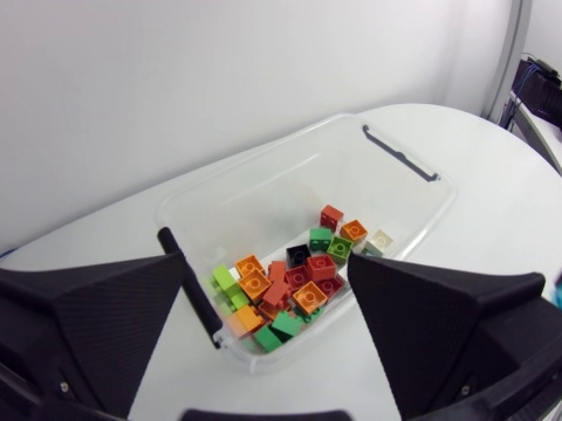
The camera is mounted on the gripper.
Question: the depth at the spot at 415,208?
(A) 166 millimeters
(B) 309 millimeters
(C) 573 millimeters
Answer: (B) 309 millimeters

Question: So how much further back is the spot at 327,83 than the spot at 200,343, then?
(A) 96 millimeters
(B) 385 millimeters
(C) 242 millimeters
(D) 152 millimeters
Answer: (C) 242 millimeters

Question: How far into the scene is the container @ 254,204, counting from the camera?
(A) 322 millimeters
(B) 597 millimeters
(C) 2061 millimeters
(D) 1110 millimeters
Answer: (A) 322 millimeters

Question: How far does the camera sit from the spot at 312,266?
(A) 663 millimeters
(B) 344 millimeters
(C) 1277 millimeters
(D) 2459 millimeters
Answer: (B) 344 millimeters

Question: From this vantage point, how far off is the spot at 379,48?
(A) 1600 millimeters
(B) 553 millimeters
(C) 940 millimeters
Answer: (B) 553 millimeters

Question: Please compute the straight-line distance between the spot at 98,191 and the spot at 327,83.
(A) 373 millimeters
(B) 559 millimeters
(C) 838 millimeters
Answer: (B) 559 millimeters

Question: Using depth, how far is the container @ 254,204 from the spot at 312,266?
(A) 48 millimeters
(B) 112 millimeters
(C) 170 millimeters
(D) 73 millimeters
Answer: (B) 112 millimeters

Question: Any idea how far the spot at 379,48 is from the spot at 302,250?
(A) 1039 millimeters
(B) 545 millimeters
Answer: (B) 545 millimeters

